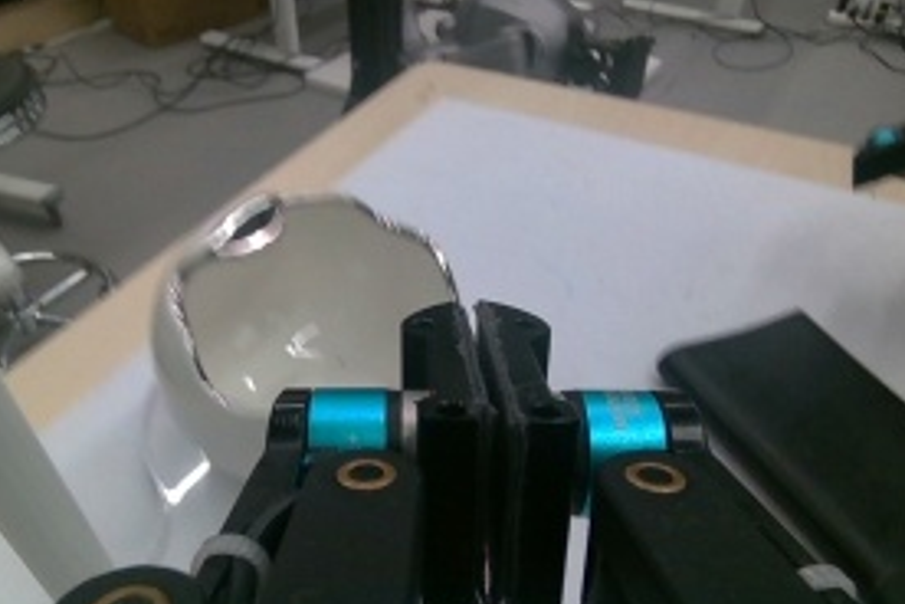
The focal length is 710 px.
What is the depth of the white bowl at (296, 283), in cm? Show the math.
Actual size ≈ 13.4 cm
Edges: (162, 388), (421, 234)
Apparent size = sqrt((421 - 162)^2 + (388 - 234)^2) = 301 px
Depth = focal length * actual size / apparent size = 710 * 13.4 / 301 = 31.6 cm
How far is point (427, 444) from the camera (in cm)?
8.5
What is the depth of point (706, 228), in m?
0.493
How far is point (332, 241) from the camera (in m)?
0.332
